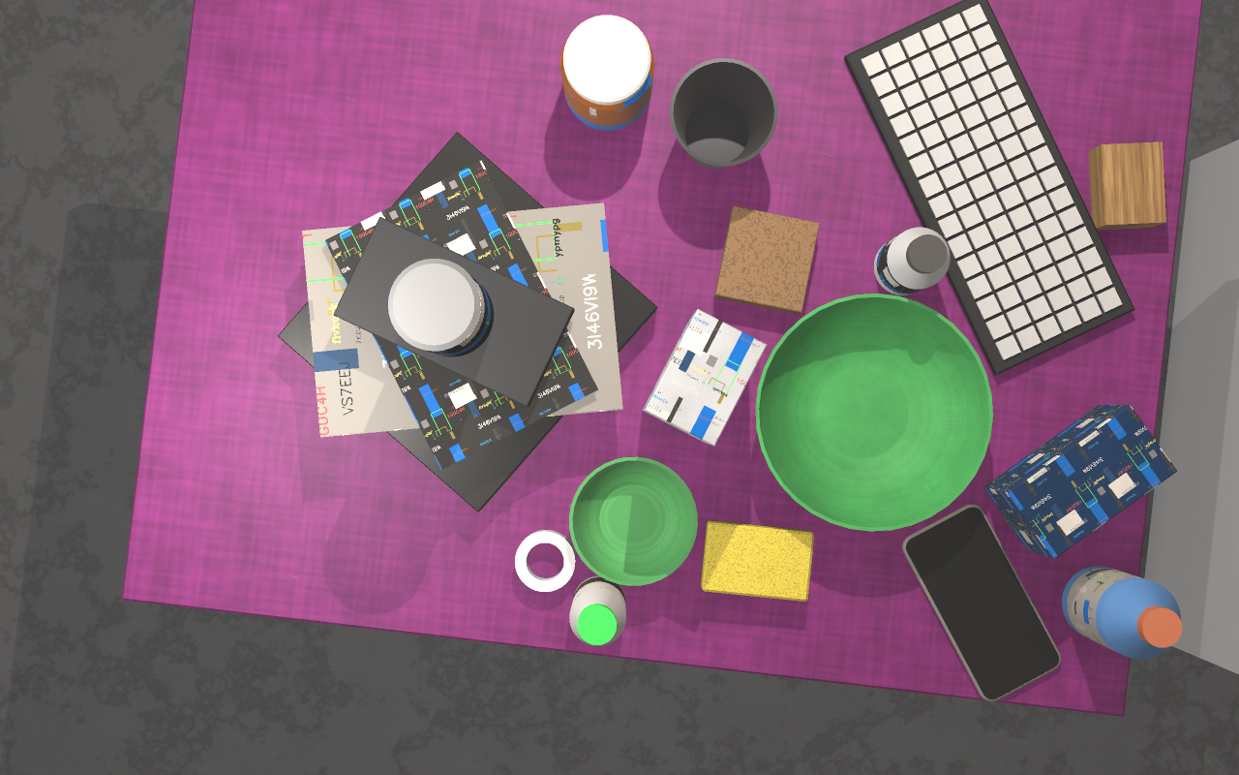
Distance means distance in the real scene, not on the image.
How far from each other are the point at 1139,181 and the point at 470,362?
0.577 meters

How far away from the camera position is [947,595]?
129.3 cm

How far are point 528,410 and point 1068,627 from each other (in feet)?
1.638

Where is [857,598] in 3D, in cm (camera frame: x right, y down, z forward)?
(20.3, 18.0, 130.1)

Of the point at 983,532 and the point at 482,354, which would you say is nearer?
the point at 482,354

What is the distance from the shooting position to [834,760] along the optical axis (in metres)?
2.102

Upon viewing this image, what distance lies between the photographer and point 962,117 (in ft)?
4.240

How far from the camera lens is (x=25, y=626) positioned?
2.106 metres

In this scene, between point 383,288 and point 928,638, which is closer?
point 383,288

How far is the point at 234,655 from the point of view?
2.105 meters

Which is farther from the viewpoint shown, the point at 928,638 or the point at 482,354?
the point at 928,638

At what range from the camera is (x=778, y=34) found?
51.54 inches

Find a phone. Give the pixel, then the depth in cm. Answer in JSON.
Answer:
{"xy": [982, 603], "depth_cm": 129.3}

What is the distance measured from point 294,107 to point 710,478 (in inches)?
18.85

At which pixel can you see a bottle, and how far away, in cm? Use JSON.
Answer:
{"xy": [912, 262], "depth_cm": 119.7}

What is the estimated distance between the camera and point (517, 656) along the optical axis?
6.905ft

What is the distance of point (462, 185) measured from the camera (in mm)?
1230

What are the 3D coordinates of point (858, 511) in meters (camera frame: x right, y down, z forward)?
(0.199, 0.104, 1.266)

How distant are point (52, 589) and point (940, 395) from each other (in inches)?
53.68
